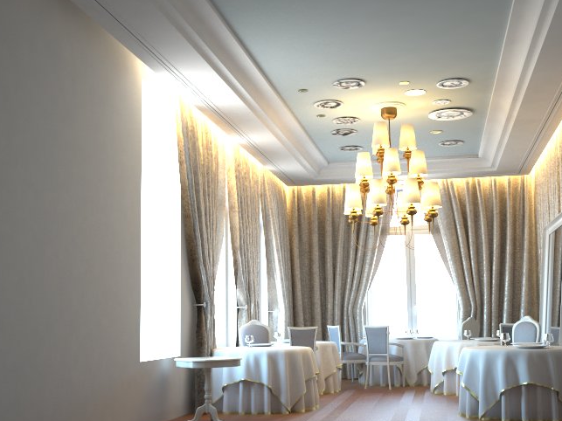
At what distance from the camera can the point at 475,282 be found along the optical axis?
1548cm

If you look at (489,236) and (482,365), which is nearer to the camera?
(482,365)

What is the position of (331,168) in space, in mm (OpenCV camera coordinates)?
(1019, -850, 15616)

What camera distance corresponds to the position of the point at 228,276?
12954 millimetres

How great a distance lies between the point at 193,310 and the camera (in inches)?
419

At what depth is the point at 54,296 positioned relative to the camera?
6.82 meters

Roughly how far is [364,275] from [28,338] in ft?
33.6

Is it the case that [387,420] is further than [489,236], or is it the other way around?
[489,236]

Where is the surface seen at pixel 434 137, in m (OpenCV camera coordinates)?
(2.66, -1.26, 13.43)

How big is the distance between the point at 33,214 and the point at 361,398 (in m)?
6.84

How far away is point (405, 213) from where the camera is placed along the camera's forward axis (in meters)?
11.6

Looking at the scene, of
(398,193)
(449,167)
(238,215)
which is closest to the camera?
(398,193)

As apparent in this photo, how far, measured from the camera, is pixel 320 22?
26.9ft

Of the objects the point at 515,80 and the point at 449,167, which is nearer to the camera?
the point at 515,80

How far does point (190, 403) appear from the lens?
10.3 metres

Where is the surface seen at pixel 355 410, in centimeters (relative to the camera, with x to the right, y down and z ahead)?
(100, 268, 1032)

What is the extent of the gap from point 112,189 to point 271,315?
7598 millimetres

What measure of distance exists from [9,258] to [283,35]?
3995 millimetres

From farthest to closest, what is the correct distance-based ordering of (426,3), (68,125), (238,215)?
(238,215), (426,3), (68,125)

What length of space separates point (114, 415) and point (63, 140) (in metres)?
2.89

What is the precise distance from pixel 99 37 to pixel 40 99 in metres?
1.51

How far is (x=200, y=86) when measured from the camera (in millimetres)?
9478

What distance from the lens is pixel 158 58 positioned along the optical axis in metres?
8.50
